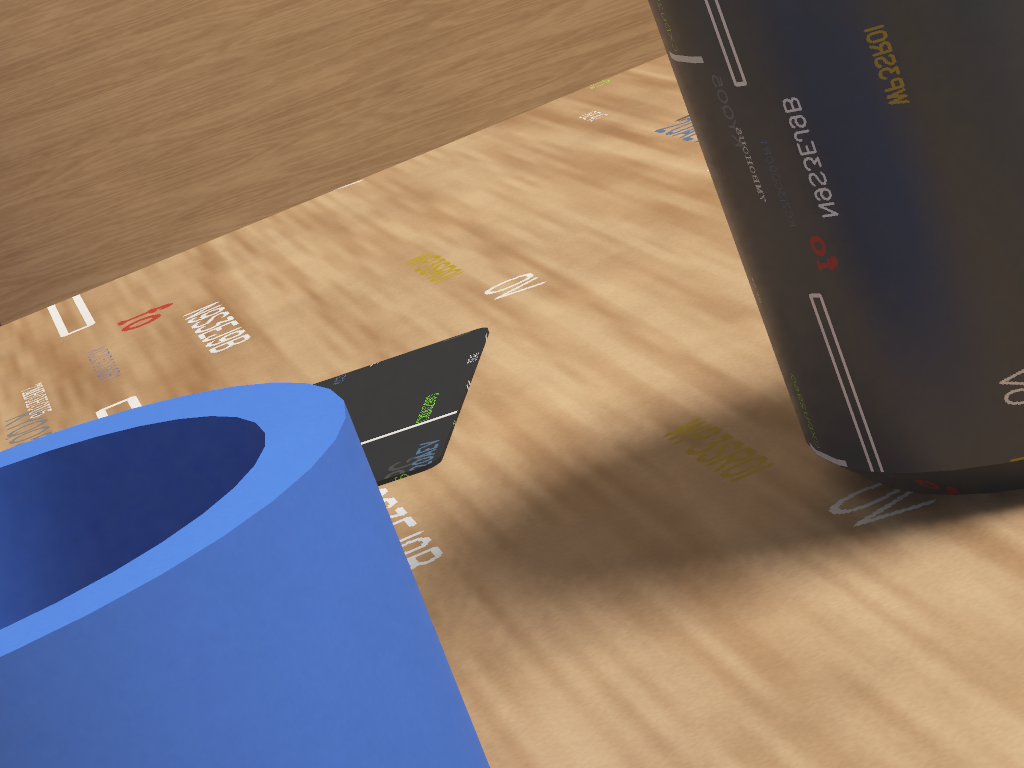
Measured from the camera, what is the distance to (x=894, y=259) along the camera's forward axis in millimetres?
346

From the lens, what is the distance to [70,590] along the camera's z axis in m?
0.35

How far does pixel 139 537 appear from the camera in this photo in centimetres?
35.0

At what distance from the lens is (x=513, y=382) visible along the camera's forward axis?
0.50m

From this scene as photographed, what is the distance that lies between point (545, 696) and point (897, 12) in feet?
0.30

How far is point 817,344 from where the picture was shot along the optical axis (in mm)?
363

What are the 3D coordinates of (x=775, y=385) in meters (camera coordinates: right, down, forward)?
(0.041, 0.000, 0.441)

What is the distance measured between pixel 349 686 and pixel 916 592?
0.08m

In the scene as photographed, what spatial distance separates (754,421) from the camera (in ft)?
1.40

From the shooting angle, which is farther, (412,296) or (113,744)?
(412,296)

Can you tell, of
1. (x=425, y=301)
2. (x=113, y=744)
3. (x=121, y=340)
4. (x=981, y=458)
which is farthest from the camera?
(x=121, y=340)

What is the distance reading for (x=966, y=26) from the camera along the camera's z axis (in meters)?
0.33

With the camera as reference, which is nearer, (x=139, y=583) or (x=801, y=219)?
(x=139, y=583)

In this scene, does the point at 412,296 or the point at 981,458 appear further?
the point at 412,296

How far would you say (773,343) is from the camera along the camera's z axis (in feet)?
1.25

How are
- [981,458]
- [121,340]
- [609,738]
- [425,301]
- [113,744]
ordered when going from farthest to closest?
1. [121,340]
2. [425,301]
3. [981,458]
4. [609,738]
5. [113,744]

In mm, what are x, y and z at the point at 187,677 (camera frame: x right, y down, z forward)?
(-31, 28, 277)

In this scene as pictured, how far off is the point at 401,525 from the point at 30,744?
175mm

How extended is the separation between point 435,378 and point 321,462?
228 mm

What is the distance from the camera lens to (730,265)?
0.53 m

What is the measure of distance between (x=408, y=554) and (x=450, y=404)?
0.08 meters

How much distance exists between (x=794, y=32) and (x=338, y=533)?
0.09 metres

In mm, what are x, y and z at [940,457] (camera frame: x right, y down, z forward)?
(53, 9, 354)
